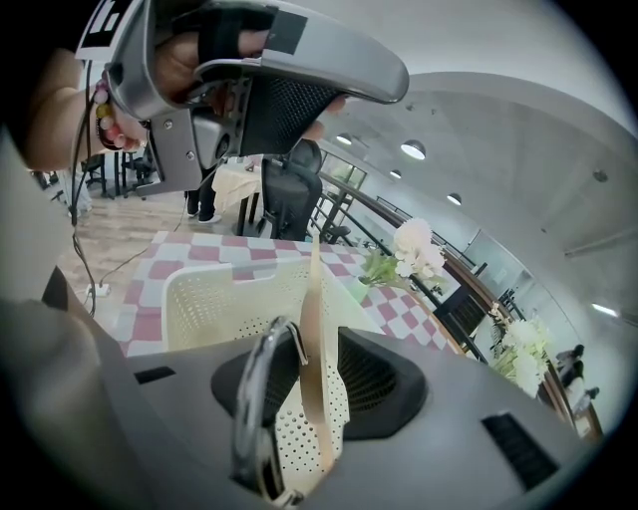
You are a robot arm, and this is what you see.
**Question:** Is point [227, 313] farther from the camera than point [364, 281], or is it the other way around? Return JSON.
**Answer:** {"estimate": "point [364, 281]"}

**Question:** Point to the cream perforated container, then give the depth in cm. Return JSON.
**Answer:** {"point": [215, 300], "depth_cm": 21.8}

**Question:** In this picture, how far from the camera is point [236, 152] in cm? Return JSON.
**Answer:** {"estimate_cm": 11.3}

